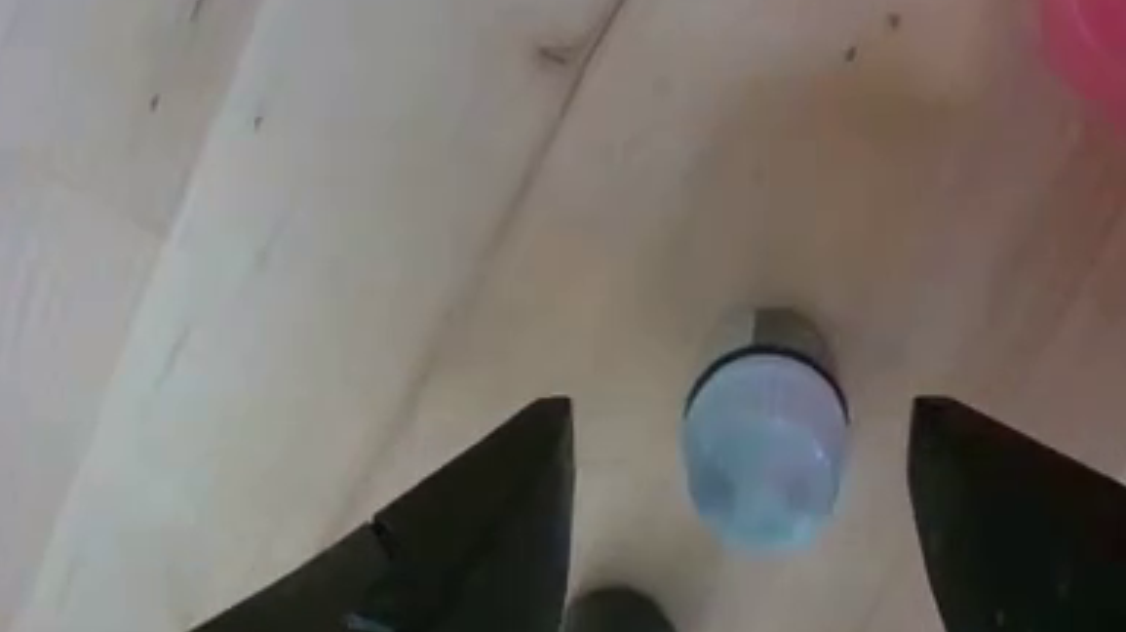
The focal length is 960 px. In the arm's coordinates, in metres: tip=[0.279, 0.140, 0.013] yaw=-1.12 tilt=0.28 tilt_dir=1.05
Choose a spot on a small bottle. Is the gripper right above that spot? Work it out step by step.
Small bottle: pixel (764, 419)
Spot straight below the gripper: (763, 449)
Error right in the image ~ 0.001 m
Error up in the image ~ 0.009 m
Image right, in the arm's axes = (cos(yaw), sin(yaw)) = (cos(-1.12), sin(-1.12)) = (0.436, -0.900)
Image up, in the arm's axes = (-sin(yaw), cos(yaw)) = (0.900, 0.436)
Move = error right * image right + error up * image up = 0.001 * (0.436, -0.900) + 0.009 * (0.900, 0.436) = (0.009, 0.003) m
New position = tip + move = (0.279, 0.140) + (0.009, 0.003) = (0.288, 0.143) m
Length of the move = sqrt(0.009**2 + 0.003**2) = 0.009 m
Lined up (within 0.02 m)? 0.009 < 0.02, so yes
